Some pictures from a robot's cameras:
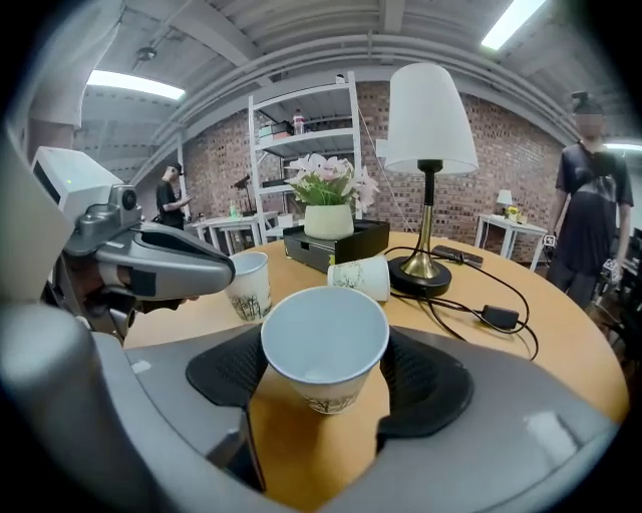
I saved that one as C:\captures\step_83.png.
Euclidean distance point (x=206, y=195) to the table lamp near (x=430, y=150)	314 centimeters
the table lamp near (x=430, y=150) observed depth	15 centimeters
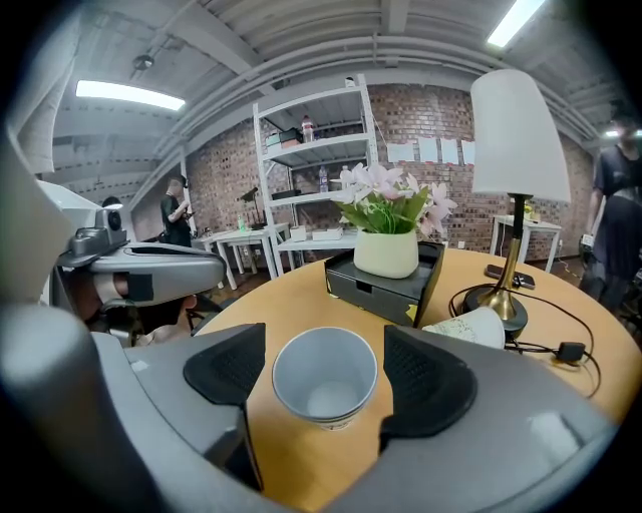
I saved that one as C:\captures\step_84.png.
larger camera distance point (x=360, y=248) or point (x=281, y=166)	point (x=281, y=166)
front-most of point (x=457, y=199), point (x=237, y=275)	point (x=457, y=199)
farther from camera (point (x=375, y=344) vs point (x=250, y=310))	point (x=250, y=310)
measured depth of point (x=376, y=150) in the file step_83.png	148 centimeters
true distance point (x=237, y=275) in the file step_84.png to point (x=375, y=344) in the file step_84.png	270 centimeters
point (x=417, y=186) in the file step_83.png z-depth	151 centimeters
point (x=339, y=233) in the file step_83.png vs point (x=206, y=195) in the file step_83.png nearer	point (x=339, y=233) in the file step_83.png
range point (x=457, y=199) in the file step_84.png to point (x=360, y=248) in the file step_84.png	193 centimeters
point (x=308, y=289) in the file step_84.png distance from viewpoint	37 centimeters
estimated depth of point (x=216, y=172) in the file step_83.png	201 centimeters
